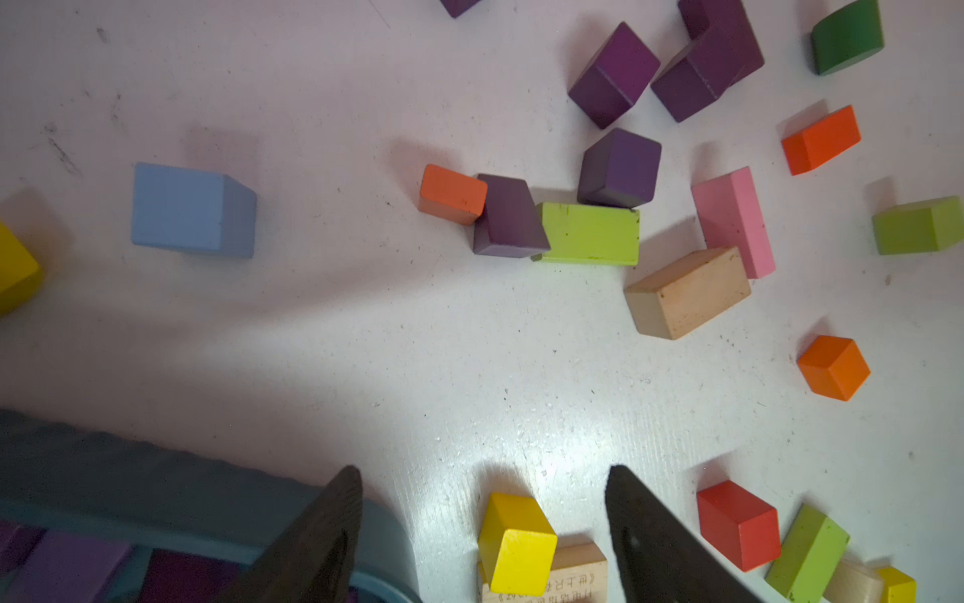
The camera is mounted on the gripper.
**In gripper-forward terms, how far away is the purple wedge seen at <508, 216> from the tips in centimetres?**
9.7

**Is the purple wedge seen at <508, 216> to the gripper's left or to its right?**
right

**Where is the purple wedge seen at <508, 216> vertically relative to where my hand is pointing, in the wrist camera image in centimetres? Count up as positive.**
+4.7

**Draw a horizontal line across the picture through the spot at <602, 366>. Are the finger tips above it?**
no

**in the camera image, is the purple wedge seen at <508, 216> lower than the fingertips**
no

